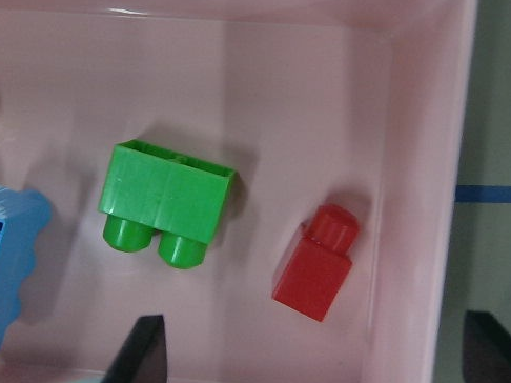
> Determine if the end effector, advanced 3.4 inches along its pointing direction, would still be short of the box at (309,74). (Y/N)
Y
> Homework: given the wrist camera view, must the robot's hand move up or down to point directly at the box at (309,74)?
up
